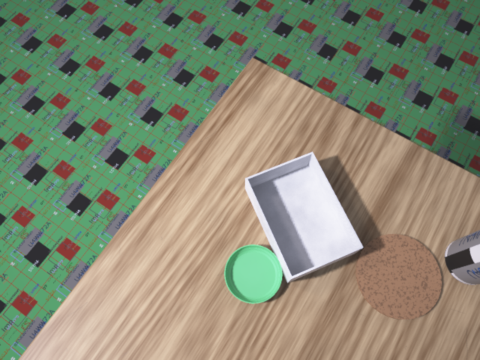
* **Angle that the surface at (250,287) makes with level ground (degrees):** 0
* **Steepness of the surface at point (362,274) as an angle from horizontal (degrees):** 0
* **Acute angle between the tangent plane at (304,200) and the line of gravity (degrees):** 90
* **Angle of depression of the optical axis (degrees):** 69
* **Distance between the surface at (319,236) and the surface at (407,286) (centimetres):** 11
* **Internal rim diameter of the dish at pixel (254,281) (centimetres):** 6
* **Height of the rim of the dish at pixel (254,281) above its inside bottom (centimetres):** 1
